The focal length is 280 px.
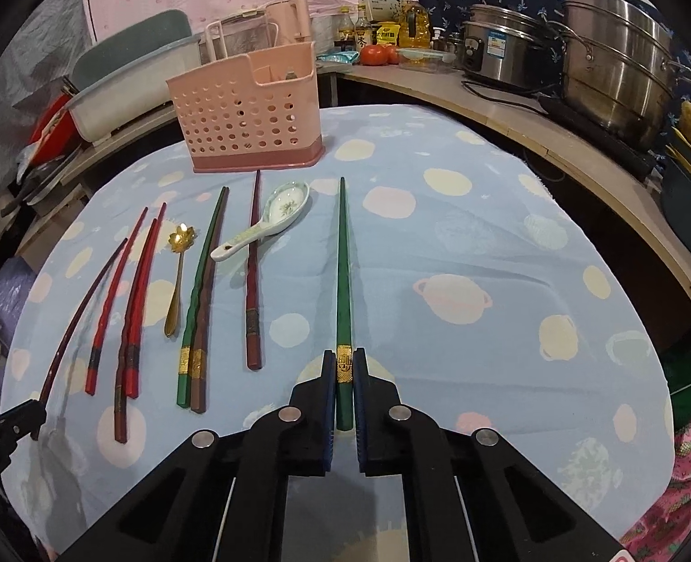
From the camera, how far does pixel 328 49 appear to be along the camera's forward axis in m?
0.805

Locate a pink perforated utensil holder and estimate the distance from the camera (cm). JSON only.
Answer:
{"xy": [249, 117], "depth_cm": 25.9}

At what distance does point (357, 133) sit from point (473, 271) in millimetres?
273

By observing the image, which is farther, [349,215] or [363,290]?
[349,215]

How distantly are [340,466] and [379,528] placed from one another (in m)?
0.038

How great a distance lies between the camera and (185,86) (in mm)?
231

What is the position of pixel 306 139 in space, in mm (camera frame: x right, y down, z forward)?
(-43, -158, 283)

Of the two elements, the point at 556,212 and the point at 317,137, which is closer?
the point at 556,212

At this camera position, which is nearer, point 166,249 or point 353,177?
point 166,249

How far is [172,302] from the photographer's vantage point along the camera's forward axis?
18.2 centimetres

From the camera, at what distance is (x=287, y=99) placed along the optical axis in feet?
0.793

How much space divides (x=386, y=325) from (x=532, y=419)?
0.344 feet

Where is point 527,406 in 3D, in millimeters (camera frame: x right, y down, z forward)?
(102, 69, 121)

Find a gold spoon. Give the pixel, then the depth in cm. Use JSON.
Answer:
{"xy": [177, 276], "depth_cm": 20.2}

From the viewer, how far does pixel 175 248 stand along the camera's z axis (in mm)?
220

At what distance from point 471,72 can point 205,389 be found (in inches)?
34.99

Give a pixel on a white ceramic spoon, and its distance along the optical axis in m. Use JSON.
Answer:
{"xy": [267, 221], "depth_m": 0.225}

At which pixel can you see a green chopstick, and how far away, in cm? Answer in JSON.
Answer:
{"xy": [343, 267], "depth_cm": 18.3}

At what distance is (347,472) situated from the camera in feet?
0.362

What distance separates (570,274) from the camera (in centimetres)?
18.0

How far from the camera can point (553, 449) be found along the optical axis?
0.102 m
